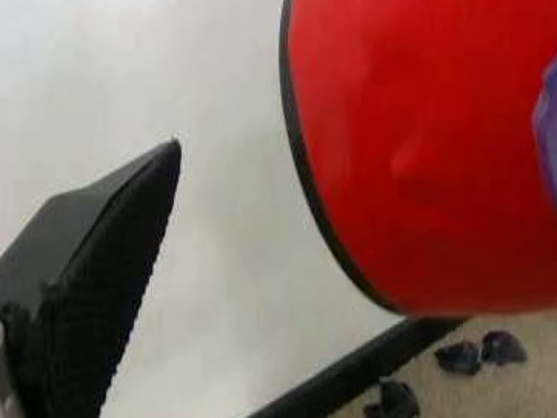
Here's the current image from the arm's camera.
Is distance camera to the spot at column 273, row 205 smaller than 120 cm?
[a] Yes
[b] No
a
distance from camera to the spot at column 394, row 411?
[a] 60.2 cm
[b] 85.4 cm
a
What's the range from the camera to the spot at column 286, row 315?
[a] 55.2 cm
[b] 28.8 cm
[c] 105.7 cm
a
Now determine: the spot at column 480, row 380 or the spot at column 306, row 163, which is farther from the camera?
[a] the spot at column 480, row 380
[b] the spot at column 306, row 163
a
